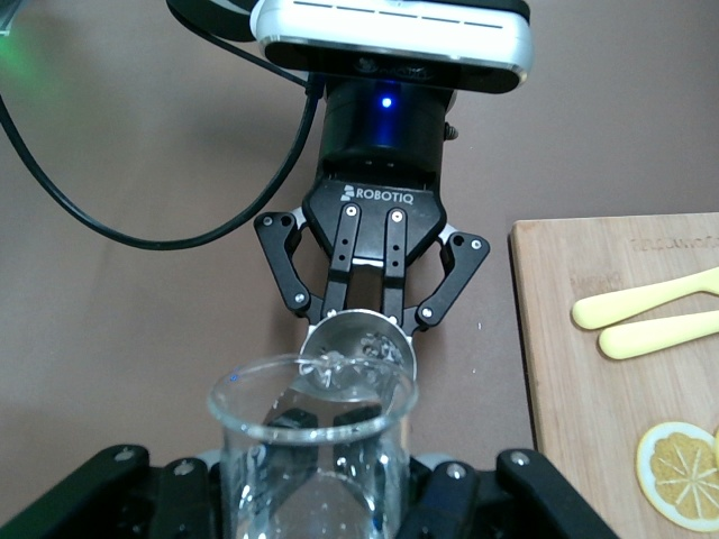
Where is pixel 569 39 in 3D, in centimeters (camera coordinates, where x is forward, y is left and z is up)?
(44.0, -21.1, 23.7)

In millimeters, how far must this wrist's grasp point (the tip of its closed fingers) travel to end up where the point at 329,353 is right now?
42

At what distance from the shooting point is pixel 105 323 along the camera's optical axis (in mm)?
369

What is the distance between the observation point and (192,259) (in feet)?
1.262

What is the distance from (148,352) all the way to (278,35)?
10.95 inches

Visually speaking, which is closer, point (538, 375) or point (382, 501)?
point (382, 501)

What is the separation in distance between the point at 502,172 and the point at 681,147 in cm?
15.5

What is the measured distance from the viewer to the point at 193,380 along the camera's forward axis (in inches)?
13.38

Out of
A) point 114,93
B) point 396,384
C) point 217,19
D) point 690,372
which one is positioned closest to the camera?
point 396,384

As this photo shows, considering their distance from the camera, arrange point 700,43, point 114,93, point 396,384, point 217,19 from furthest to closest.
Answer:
1. point 114,93
2. point 700,43
3. point 217,19
4. point 396,384

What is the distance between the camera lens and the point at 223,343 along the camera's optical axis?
13.78 inches

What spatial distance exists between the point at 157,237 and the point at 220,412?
321 mm

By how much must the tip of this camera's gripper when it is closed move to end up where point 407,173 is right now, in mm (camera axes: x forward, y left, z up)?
(64, -34, 111)

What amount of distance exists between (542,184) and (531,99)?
0.099 m

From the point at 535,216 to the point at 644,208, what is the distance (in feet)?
0.287

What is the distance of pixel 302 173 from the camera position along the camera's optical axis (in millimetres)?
410

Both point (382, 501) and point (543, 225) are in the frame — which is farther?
point (543, 225)

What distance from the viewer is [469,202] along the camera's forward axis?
376mm

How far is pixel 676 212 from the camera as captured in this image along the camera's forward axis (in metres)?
0.350

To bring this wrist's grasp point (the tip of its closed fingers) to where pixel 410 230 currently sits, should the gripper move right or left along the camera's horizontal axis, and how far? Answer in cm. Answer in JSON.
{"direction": "right", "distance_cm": 3.6}

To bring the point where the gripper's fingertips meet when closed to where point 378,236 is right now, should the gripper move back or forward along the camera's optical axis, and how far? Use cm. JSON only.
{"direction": "forward", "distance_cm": 5.8}

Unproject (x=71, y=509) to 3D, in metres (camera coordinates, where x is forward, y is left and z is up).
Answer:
(0.088, 0.060, -0.049)

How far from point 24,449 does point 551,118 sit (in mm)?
524

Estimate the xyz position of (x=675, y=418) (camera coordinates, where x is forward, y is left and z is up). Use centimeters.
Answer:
(27.4, -19.9, -9.3)

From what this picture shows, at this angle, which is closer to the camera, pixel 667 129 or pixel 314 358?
pixel 314 358

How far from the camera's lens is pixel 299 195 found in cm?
39.9

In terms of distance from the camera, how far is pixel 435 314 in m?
0.218
